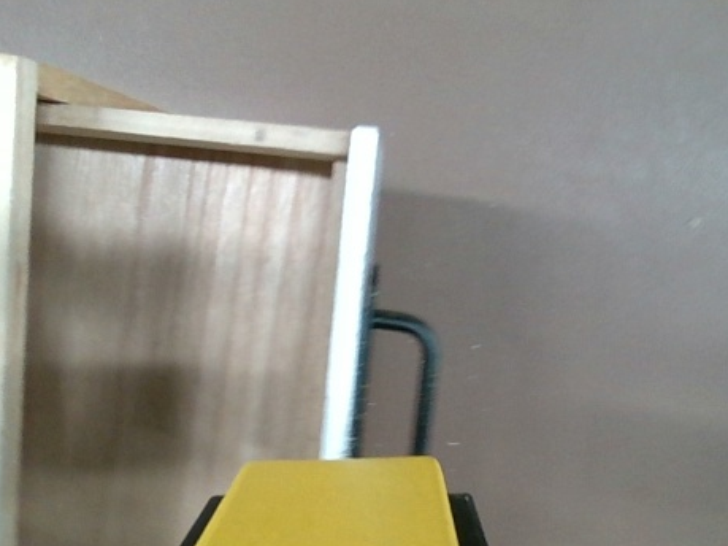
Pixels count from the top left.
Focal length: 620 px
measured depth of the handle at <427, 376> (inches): 11
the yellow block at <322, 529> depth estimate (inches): 5
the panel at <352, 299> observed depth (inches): 9
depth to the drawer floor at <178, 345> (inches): 11
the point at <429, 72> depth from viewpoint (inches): 16
